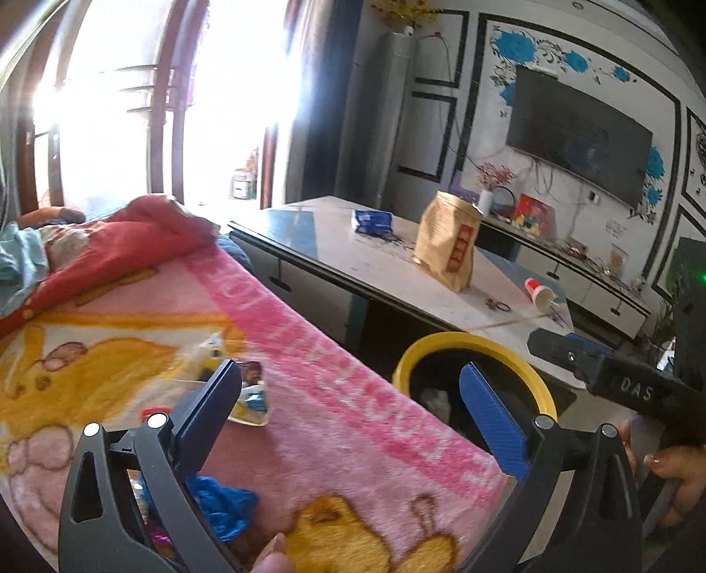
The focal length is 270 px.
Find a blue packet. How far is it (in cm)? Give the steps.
Location: (373, 221)
Edge pixels: (351, 222), (391, 223)
Apparent span = √((391 - 351)² + (223 - 222)²) = 40 px
Actual span ≈ 15.8 cm
Distance from the camera = focal length · actual span / apparent span = 270 · 15.8 / 40 = 106.7 cm
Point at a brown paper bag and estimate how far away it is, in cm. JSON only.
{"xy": [450, 247], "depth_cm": 71.1}
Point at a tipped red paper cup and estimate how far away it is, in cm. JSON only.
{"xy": [539, 293], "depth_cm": 73.3}
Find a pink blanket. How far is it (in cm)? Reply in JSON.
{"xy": [354, 397], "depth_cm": 25.1}
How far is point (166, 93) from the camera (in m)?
0.909
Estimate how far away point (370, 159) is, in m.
2.049
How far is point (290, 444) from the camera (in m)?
0.197
